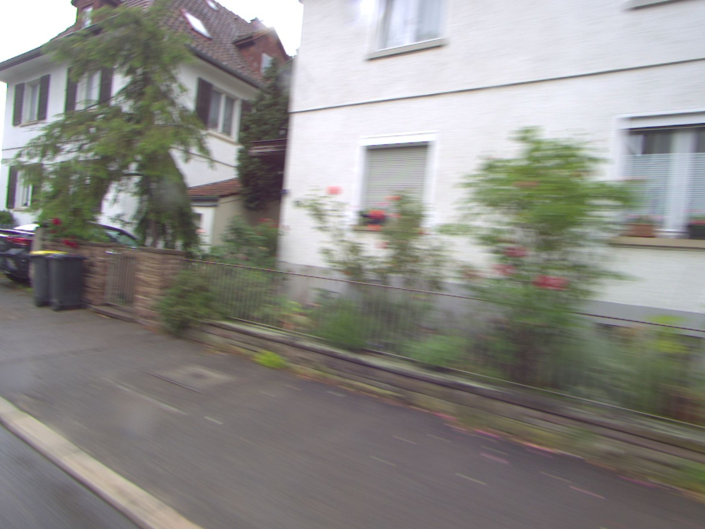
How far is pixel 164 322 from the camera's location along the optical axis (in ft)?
21.2

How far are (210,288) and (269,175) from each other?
20.1ft

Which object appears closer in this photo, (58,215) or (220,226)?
(58,215)

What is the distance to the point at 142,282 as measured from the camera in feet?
23.0

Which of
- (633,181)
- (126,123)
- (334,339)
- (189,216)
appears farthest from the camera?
(189,216)

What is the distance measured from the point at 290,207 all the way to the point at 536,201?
647 cm

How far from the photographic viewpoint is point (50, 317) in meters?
7.26

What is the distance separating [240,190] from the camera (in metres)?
12.5

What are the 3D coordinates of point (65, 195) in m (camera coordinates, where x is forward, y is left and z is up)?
(8.00, 4.98, 1.14)

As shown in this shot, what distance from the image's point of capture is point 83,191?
812 centimetres

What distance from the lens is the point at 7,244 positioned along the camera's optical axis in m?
9.68

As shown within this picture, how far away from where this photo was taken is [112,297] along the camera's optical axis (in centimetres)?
794

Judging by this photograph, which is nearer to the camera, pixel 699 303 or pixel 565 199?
pixel 565 199

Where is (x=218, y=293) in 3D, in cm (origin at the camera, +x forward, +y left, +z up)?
(636, 190, -41)

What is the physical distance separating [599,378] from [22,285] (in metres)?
12.1

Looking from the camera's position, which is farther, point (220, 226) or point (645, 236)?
point (220, 226)

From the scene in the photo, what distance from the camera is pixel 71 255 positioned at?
8.40m

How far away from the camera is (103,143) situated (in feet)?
23.8

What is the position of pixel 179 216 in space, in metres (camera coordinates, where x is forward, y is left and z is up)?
(9.62, 3.68, 0.99)

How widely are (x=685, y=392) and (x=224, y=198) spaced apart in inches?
451

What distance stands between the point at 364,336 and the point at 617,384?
252cm

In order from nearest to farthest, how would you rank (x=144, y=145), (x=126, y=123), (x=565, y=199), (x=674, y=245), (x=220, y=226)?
(x=565, y=199), (x=674, y=245), (x=144, y=145), (x=126, y=123), (x=220, y=226)

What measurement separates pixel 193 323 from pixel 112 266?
273 centimetres
